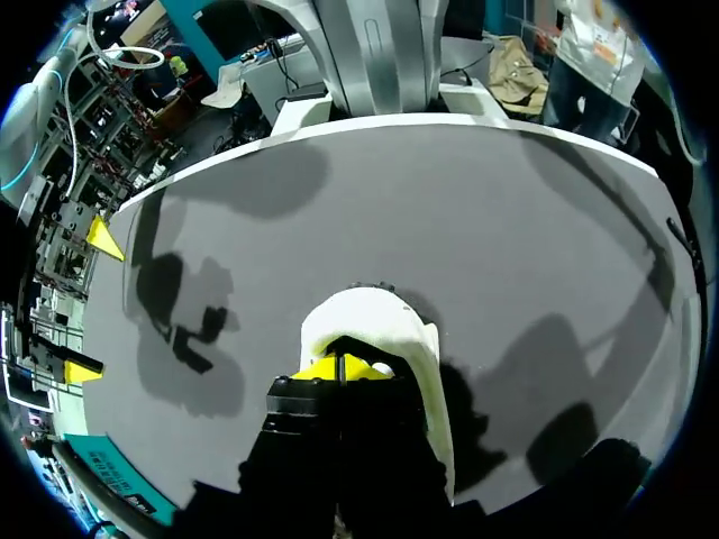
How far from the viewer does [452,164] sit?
0.25m

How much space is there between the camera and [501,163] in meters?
0.23

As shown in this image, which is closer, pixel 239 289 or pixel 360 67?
pixel 239 289

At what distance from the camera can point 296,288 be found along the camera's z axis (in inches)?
9.02

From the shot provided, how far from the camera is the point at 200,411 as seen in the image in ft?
0.65

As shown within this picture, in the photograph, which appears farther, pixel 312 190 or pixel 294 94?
pixel 294 94

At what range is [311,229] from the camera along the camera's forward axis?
0.25 m

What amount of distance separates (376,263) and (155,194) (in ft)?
1.77

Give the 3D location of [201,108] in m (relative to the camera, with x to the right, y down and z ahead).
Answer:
(-2.281, -2.442, 2.455)

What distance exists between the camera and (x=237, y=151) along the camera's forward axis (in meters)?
0.36

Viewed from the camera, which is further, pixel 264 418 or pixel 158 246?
pixel 158 246

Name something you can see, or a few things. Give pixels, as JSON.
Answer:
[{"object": "shoe", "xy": [376, 316]}]

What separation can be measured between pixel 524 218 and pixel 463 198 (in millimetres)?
73

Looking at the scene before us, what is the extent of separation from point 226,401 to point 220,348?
2.35 inches

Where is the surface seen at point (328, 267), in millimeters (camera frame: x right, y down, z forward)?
(-22, -1, 229)

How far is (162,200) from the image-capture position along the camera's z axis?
0.37 meters

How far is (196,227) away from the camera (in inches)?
11.88

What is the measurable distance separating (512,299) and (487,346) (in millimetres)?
50
